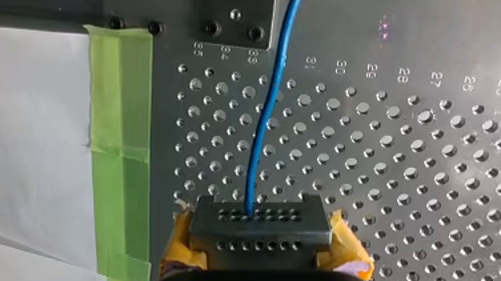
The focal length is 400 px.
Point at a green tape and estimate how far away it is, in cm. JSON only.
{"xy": [120, 48], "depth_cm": 29.6}
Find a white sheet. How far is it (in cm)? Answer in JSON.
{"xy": [29, 161], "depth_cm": 34.8}
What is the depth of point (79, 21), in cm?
29.9
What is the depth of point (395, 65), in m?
0.260
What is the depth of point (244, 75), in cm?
28.2
